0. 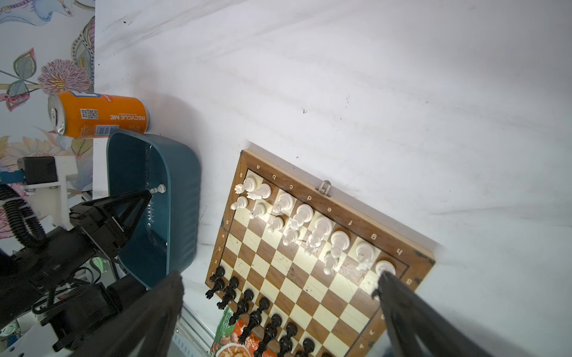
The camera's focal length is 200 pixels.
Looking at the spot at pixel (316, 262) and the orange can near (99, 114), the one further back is the orange can near (99, 114).
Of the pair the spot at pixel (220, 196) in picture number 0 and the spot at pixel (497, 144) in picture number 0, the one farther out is the spot at pixel (220, 196) in picture number 0.
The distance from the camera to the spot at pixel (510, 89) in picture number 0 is 0.159 m.
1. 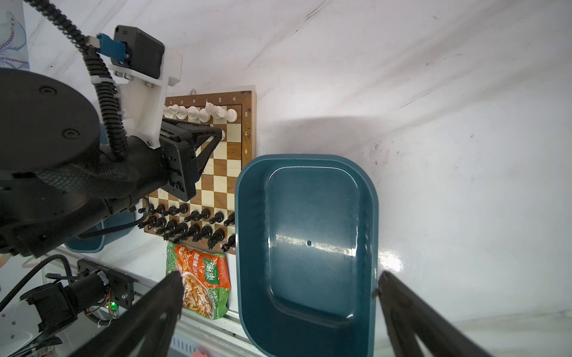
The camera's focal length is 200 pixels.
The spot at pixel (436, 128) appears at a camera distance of 0.225 m.
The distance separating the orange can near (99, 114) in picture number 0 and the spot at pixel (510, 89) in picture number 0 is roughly 0.476 m.
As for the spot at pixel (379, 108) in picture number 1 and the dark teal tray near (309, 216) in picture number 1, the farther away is the dark teal tray near (309, 216) in picture number 1.
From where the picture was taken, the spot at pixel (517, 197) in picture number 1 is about 0.206 m away.
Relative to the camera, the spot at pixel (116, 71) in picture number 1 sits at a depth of 0.166 m.
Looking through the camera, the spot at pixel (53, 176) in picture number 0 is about 0.252 m away.
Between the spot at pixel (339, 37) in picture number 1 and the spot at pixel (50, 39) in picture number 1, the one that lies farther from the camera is the spot at pixel (50, 39) in picture number 1.
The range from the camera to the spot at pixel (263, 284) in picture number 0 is 0.288 m.
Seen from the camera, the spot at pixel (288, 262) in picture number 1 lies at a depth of 0.303 m.
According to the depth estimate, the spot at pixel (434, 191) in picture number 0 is 0.192 m from the camera.
